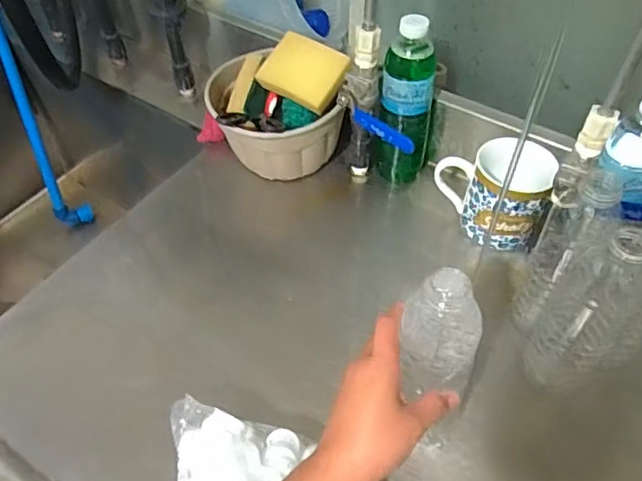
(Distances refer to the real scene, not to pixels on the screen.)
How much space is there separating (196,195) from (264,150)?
110 mm

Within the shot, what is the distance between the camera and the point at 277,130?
0.665m

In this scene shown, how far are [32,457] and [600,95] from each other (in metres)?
0.758

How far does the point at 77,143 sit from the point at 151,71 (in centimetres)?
36.9

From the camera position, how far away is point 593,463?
0.557 meters

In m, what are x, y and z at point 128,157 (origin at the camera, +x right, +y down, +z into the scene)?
(-0.408, -0.176, 1.201)

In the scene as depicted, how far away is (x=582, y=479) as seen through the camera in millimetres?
555

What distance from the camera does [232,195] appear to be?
73.5 cm

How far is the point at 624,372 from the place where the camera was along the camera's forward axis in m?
0.571

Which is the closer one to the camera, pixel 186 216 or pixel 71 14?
pixel 186 216

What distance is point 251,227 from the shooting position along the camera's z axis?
0.716 metres

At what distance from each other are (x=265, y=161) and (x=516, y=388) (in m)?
0.401

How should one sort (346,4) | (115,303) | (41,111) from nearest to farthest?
(115,303) → (346,4) → (41,111)

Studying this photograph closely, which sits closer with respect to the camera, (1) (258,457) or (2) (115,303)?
(1) (258,457)

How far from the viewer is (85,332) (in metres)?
0.644

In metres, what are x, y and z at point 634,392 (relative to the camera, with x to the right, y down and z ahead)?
(0.311, 0.151, 0.562)

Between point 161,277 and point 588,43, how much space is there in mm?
598

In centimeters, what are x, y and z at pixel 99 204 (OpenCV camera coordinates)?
(-48.9, -7.9, 125.2)

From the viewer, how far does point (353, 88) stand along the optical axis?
0.644 m

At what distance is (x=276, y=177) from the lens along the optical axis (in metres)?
0.744

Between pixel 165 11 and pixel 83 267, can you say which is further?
pixel 165 11

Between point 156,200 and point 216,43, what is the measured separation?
11.33 inches

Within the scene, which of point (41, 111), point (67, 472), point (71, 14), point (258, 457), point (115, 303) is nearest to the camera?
point (258, 457)
